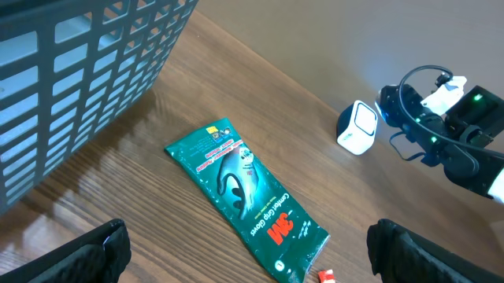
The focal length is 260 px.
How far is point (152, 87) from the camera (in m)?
0.46
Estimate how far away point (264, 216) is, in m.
0.41
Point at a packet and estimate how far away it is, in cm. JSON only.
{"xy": [284, 238], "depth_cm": 41.2}
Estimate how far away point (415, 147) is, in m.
0.83
